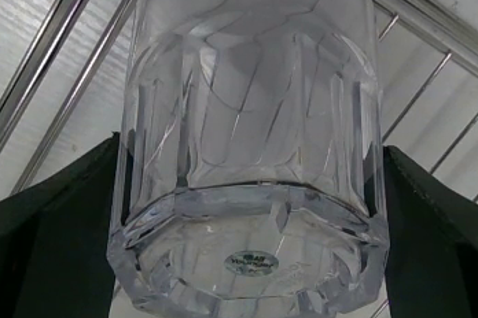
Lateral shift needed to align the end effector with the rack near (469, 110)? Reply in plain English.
The lateral move that lines the hand up with the rack is 3.9 inches to the right.
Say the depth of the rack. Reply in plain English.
The camera is separated from the rack by 10.3 inches.
